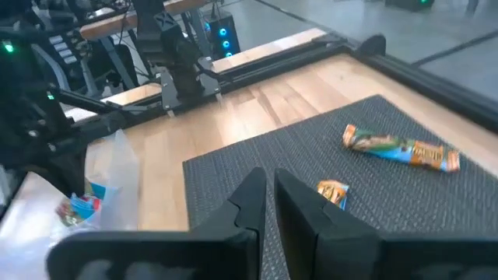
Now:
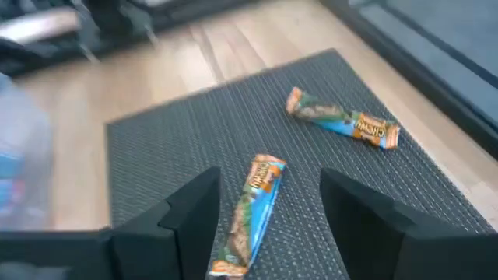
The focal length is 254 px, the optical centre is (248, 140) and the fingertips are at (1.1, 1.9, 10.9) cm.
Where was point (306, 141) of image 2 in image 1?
[366, 169]
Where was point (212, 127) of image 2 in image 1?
[276, 161]
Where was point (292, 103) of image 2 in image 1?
[348, 136]
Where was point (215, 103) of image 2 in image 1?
[277, 142]
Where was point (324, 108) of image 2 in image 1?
[379, 138]
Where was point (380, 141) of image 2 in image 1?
[440, 164]
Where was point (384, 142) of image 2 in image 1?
[445, 165]
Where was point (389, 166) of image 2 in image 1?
[456, 187]
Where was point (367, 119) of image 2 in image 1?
[423, 145]
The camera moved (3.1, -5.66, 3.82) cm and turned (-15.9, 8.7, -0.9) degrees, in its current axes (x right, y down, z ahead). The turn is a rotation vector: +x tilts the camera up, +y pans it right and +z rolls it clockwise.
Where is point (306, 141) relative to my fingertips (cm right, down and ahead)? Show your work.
In image 1: (366, 169)
Lens distortion: small
With the camera's turn undone = (366, 169) rotated by (15.9, -8.7, 0.9) degrees = (322, 100)
Shift in y = 100 - 141 = -41 px
Pixels from centre = 100 - 140 = -40 px
Depth = (focal length * move down - pixels from centre * move ahead) / shift = (254 * (-5.66) - (-40) * 3.82) / (-41) = (-1437.64 - (-152.8)) / (-41) = -1284.84 / (-41) = 31.3 cm
Right of the camera = (x - centre x) * depth / focal length = (306 - 248) * 31.3 / 254 = 7.1 cm
Down from the camera = (y - centre y) * depth / focal length = (141 - 140) * 31.3 / 254 = 0.1 cm
From the fingertips = (right, down, depth) - fingertips = (7.1, 0.1, 31.3) - (1.1, 1.9, 10.9) = (6.0, -1.8, 20.4) cm
Between the fingers? no
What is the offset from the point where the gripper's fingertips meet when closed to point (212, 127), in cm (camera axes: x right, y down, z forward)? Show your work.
In image 1: (276, 161)
Lens distortion: small
With the camera's turn undone = (276, 161) rotated by (15.9, -8.7, 0.9) degrees = (237, 90)
Shift in y = 90 - 127 = -37 px
Pixels from centre = 90 - 140 = -50 px
Depth = (focal length * move down - pixels from centre * move ahead) / shift = (254 * (-5.66) - (-50) * 3.82) / (-37) = (-1437.64 - (-191)) / (-37) = -1246.64 / (-37) = 33.7 cm
Right of the camera = (x - centre x) * depth / focal length = (212 - 248) * 33.7 / 254 = -4.8 cm
Down from the camera = (y - centre y) * depth / focal length = (127 - 140) * 33.7 / 254 = -1.7 cm
From the fingertips = (right, down, depth) - fingertips = (-4.8, -1.7, 33.7) - (1.1, 1.9, 10.9) = (-5.9, -3.6, 22.8) cm
Between the fingers? no
